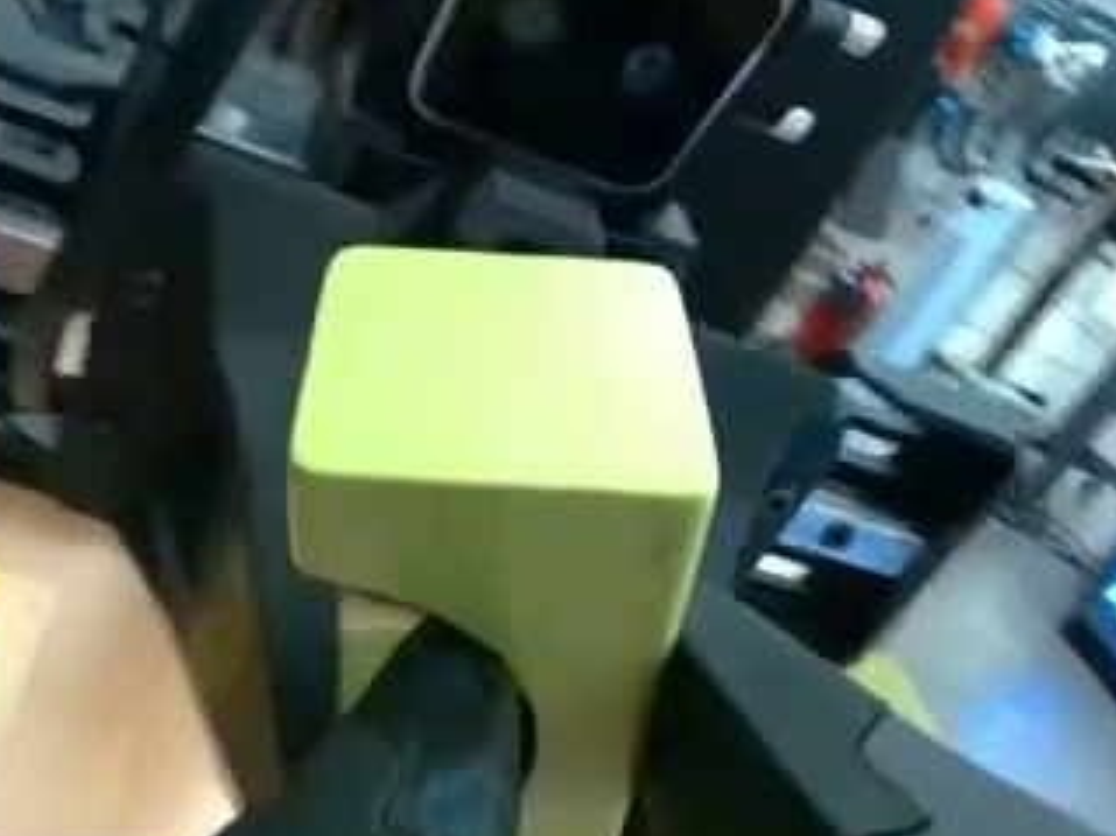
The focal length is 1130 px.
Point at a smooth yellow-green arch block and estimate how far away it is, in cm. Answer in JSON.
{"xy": [509, 449], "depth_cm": 8.3}
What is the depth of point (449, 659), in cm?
8.3
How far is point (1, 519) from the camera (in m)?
0.514
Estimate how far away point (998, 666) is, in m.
2.832
